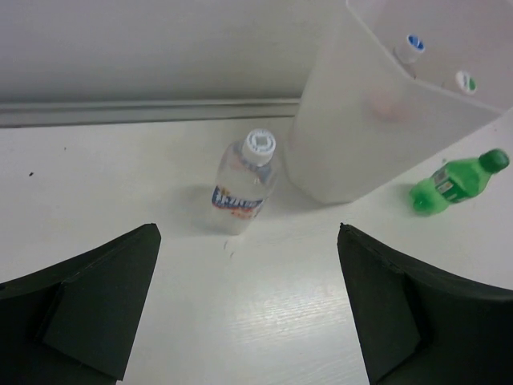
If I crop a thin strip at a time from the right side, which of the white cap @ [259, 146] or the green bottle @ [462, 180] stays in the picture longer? The white cap
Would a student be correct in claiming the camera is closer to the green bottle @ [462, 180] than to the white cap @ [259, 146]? No
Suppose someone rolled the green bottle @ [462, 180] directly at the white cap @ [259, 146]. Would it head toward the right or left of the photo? Left
